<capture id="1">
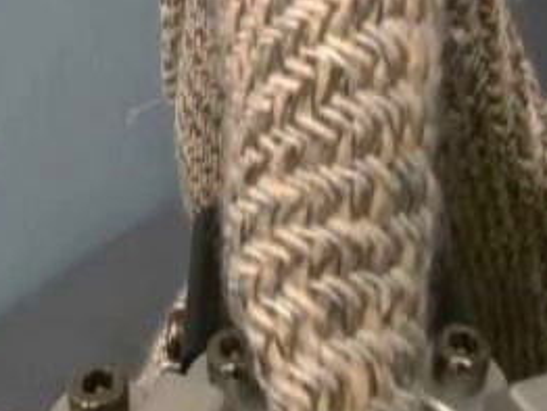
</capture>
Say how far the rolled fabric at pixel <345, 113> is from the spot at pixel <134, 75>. Roughly 53.0 cm.
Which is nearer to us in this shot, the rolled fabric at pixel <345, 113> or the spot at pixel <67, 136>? The rolled fabric at pixel <345, 113>.
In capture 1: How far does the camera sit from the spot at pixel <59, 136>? Roughly 58.7 cm.
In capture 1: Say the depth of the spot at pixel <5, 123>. Roughly 55.9 cm.
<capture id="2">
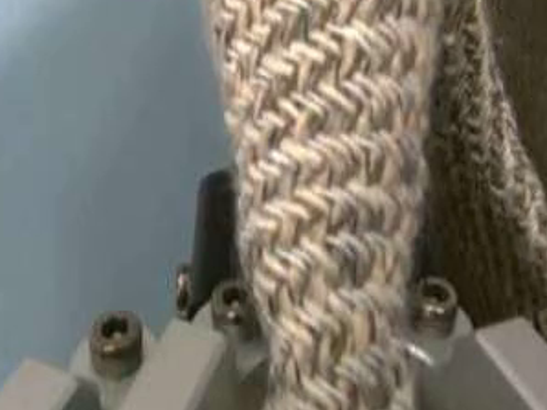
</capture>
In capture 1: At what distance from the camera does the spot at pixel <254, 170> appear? Roughly 10.0 cm.
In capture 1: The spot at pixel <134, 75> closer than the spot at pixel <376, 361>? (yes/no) No.
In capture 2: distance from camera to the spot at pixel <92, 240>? Roughly 59.4 cm.
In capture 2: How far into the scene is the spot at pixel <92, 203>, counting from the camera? Roughly 58.9 cm.
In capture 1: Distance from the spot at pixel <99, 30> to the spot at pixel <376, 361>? Roughly 52.4 cm.
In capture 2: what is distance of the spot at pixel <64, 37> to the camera Roughly 54.9 cm.
